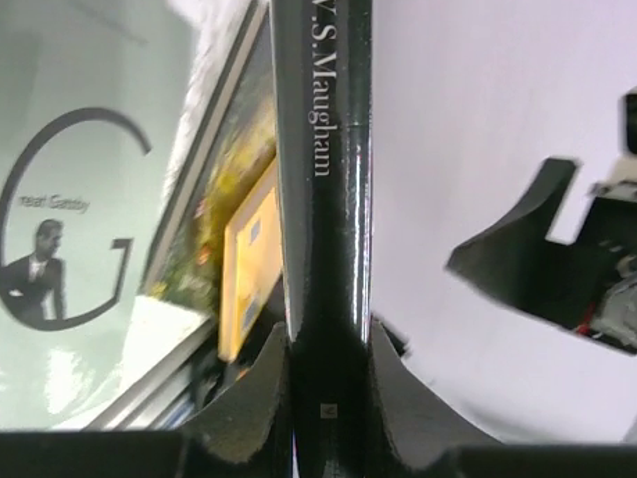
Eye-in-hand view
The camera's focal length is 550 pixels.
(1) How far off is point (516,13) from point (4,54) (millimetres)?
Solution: 591 millimetres.
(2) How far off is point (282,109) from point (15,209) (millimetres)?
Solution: 161 millimetres.
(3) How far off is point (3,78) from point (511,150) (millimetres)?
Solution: 614 millimetres.
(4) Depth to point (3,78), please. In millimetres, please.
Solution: 192 millimetres.
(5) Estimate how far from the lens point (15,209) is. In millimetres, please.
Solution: 212 millimetres.
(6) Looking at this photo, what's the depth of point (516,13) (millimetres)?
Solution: 633 millimetres.
